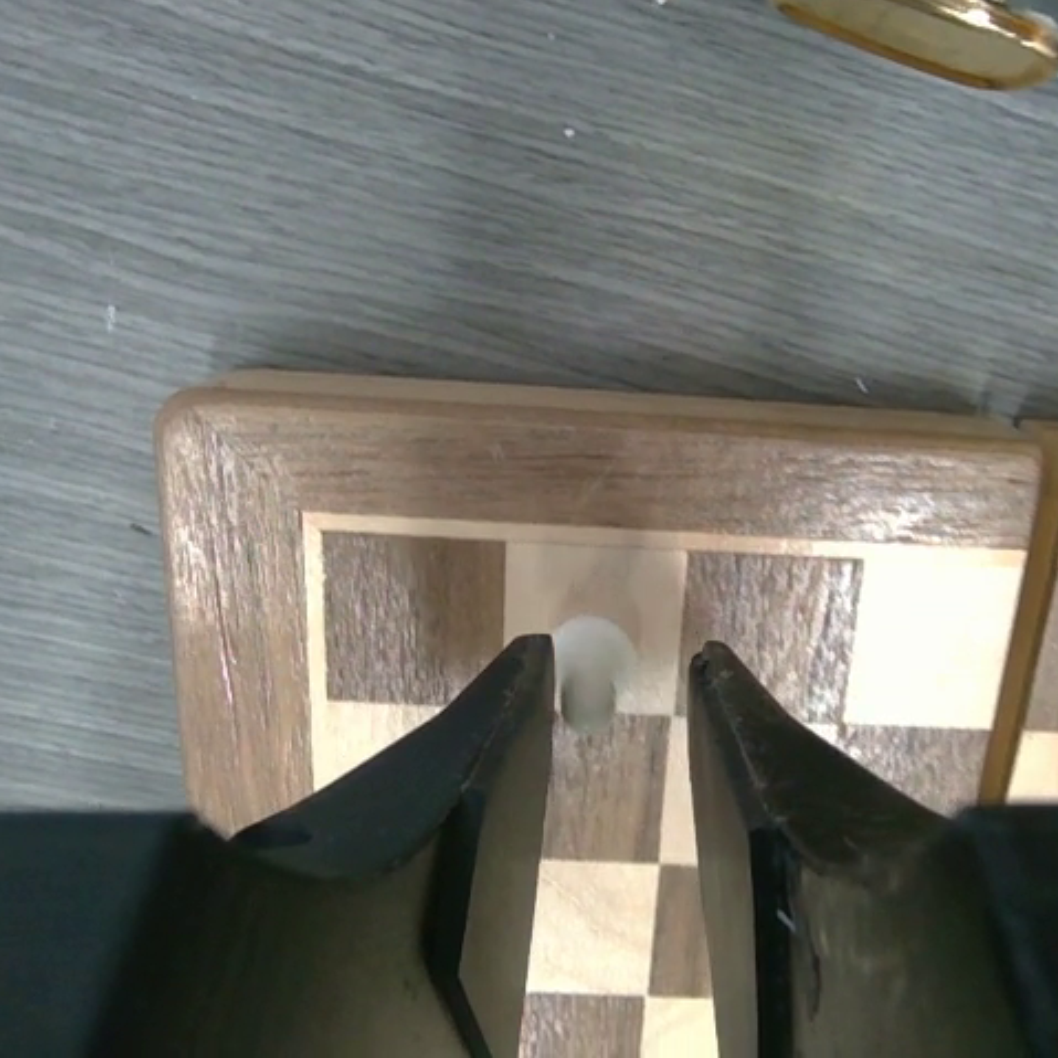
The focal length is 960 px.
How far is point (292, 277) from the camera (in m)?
0.169
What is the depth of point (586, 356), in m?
0.175
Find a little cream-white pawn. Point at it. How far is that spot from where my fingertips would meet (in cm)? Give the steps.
Where the fingertips would meet: at (613, 655), depth ≈ 14.9 cm
Little cream-white pawn: at (595, 659), depth ≈ 15.9 cm
Forward = object depth − fingertip depth = 15.9 − 14.9 = 1.0 cm
Right of the fingertips ≈ -0.3 cm
Down from the fingertips ≈ 0.2 cm
Straight-line distance = √(forward² + right² + down²) = √(1.0² + (-0.3)² + 0.2²) = 1.1 cm
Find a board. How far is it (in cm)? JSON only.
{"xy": [407, 517], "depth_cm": 15.6}
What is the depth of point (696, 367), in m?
0.177
